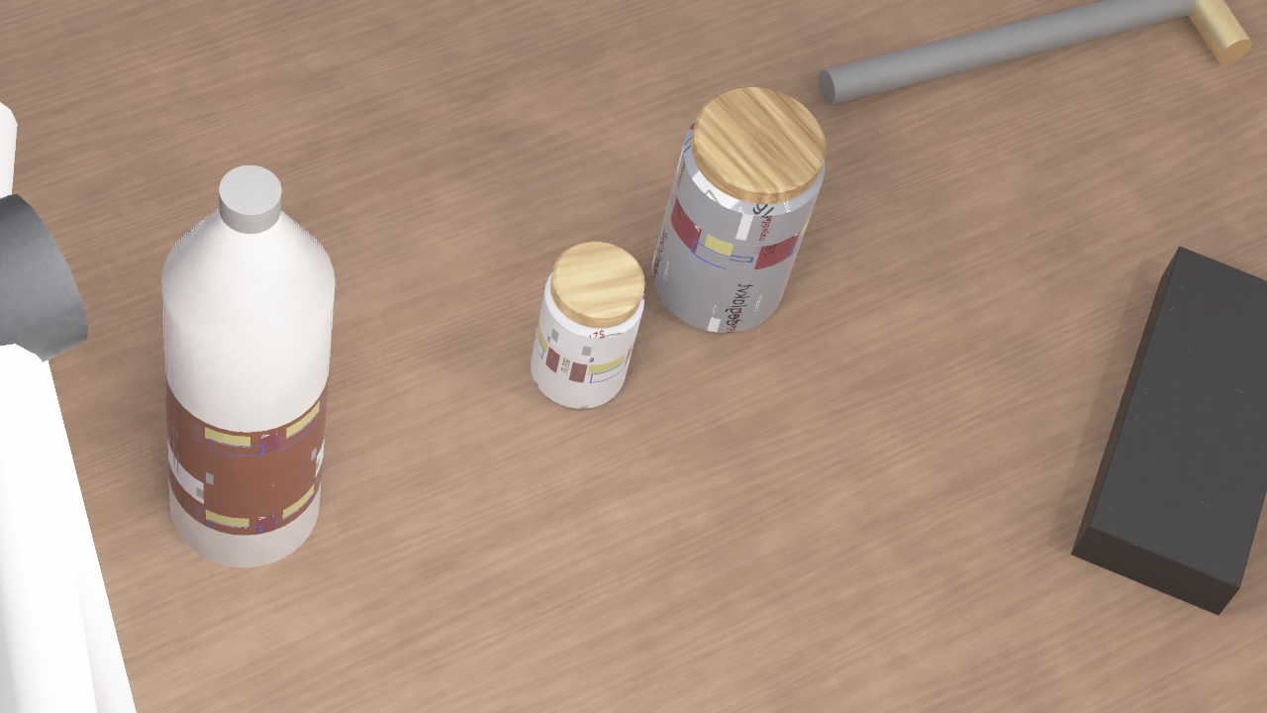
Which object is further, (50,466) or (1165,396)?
(1165,396)

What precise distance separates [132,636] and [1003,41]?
28.90 inches

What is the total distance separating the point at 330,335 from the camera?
125.3 centimetres

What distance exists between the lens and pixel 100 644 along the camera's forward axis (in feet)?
3.189

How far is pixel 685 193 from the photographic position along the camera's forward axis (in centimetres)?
144.3

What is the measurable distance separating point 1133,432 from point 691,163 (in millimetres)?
328

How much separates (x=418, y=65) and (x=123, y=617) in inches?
17.75

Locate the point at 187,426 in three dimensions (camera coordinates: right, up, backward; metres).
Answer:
(-0.239, -0.037, -1.280)

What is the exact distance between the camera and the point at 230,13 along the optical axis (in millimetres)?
1615

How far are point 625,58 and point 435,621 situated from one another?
1.485 feet

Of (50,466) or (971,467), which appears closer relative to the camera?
(50,466)

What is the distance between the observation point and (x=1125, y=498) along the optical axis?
1462 millimetres

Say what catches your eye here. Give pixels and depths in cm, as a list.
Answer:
- jar [738, 209]: 141.8 cm
- box [1188, 440]: 149.2 cm

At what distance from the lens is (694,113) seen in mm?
1627

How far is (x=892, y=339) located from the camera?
154.9 cm

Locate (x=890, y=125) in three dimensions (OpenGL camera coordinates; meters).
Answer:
(0.177, 0.160, -1.646)

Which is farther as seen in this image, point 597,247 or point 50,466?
point 597,247

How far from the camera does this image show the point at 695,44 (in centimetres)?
166.1
